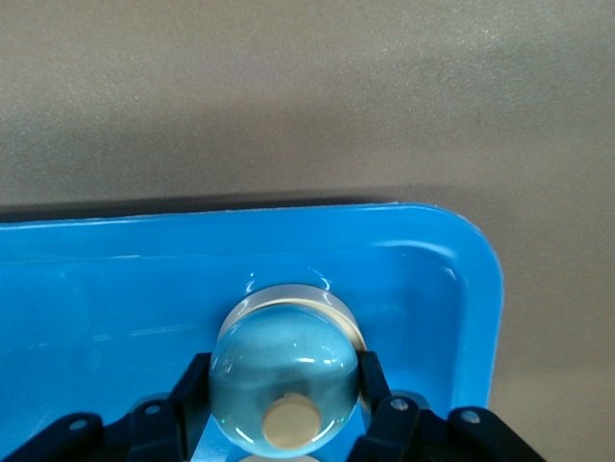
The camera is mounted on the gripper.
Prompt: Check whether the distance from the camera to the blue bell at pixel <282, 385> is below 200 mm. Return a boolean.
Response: True

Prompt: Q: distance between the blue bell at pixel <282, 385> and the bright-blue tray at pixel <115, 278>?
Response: 84 mm

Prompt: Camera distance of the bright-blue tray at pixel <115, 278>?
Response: 154 mm

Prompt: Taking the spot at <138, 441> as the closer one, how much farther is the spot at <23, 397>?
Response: 78 mm

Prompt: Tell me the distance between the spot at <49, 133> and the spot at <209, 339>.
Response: 102 mm

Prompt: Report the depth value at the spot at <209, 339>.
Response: 164 mm

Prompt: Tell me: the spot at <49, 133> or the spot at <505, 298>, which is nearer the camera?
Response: The spot at <49, 133>

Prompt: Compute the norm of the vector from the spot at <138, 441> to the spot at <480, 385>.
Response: 116 mm

